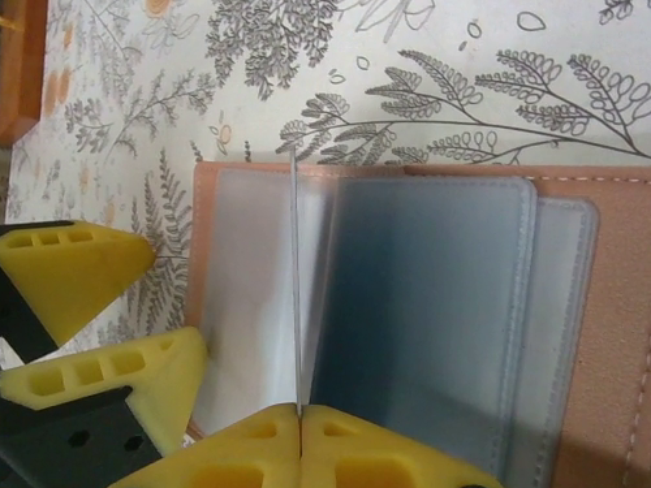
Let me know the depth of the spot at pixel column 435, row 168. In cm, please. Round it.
12 centimetres

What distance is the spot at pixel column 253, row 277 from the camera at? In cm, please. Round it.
16 centimetres

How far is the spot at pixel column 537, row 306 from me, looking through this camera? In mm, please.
103 millimetres

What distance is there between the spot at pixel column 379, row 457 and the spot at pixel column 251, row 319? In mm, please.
96 millimetres

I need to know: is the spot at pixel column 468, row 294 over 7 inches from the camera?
nope

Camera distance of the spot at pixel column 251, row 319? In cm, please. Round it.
16 centimetres

